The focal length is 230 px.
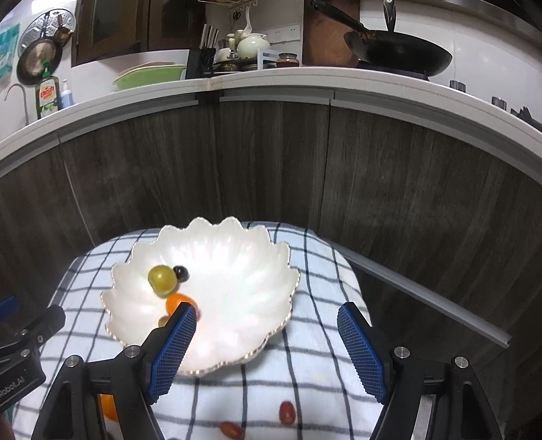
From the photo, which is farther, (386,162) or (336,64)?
(336,64)

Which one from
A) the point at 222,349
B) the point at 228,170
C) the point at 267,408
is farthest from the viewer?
the point at 228,170

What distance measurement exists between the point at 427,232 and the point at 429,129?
0.620ft

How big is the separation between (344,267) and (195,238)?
0.276 metres

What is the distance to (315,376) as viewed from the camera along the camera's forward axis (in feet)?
0.742

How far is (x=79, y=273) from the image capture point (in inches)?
14.06

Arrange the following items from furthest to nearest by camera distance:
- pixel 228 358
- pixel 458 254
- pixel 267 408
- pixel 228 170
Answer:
pixel 228 170 → pixel 458 254 → pixel 228 358 → pixel 267 408

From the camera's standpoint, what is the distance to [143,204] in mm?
574

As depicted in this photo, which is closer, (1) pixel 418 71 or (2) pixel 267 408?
(2) pixel 267 408

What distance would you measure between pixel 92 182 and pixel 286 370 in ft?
1.872

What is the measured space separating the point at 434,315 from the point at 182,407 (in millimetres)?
517

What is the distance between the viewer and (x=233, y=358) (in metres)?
0.234

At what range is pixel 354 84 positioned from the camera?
13.06 inches

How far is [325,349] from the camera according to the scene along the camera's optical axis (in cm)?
25.7

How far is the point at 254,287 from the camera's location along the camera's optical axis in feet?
1.150

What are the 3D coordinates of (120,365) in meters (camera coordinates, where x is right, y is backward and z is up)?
(-0.053, -0.055, -0.049)

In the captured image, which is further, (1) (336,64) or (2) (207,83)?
(1) (336,64)

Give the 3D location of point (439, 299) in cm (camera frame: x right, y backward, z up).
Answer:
(36.8, -38.1, -16.2)

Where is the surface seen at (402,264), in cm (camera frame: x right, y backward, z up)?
(27.9, -42.7, -8.9)

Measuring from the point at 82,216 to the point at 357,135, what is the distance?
648 millimetres

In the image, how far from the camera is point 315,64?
33.62 inches

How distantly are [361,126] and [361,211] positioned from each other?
0.569 feet

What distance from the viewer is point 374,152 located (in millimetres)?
384
